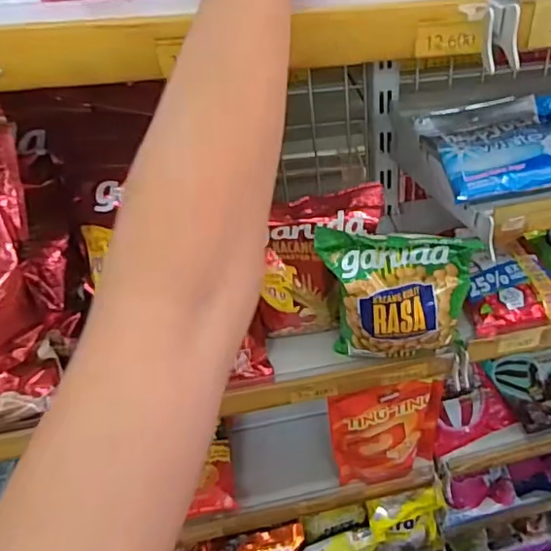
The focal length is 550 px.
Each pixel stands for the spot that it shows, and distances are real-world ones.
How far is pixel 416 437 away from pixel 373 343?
9.07 inches

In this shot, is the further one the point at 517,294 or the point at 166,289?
the point at 517,294

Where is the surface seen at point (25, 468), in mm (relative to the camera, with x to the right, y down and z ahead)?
(-89, 72, 230)

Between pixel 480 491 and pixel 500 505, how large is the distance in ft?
0.126

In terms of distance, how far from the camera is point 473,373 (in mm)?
833

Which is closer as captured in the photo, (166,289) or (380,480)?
(166,289)

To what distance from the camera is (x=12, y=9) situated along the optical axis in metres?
0.582

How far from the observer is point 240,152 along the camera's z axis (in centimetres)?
26.8

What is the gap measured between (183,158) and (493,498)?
32.44 inches

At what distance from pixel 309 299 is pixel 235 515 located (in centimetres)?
34.0

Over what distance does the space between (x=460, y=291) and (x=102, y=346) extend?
369 millimetres

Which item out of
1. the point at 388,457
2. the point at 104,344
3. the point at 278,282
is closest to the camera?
the point at 104,344

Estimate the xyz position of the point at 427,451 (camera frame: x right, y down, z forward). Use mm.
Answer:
(215, 245, 741)

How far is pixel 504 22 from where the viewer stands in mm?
374

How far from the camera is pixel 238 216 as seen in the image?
0.270 metres

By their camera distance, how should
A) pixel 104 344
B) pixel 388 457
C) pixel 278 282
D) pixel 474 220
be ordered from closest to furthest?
pixel 104 344 < pixel 474 220 < pixel 278 282 < pixel 388 457

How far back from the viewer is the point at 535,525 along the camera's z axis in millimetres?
968

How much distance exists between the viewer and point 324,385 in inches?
23.38

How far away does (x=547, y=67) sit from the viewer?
732mm

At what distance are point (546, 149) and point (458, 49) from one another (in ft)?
0.591

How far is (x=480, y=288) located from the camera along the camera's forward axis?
62.4 cm

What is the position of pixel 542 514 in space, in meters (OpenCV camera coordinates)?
(0.513, 0.457, 0.978)

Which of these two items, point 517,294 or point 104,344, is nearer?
point 104,344
